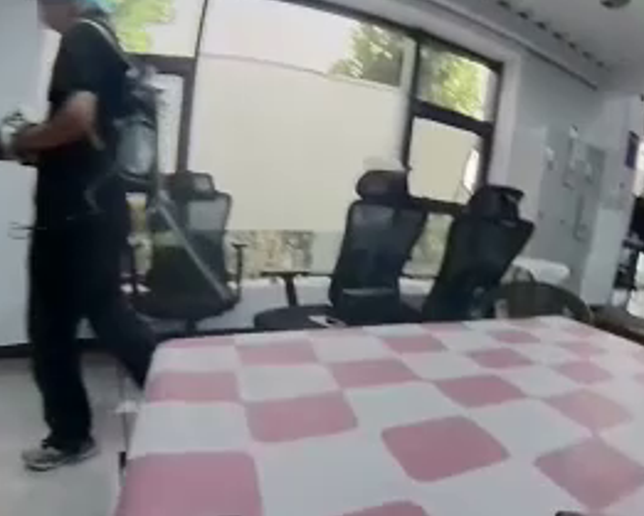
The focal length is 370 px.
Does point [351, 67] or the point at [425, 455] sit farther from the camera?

point [351, 67]

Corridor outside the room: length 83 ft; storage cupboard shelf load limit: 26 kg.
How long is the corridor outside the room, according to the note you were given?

The corridor outside the room is 83 ft long.

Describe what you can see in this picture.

A person in dark clothes walks past a table with a covered top, with black office chairs standing behind it in front of large windows with pale blinds.

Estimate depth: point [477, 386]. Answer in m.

0.33 m

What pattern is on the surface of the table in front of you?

It has a pink and white checked pattern.

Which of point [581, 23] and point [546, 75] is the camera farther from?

point [546, 75]

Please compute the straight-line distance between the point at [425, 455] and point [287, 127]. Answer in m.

3.03 m

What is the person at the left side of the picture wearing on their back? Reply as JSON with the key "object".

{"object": "backpack"}

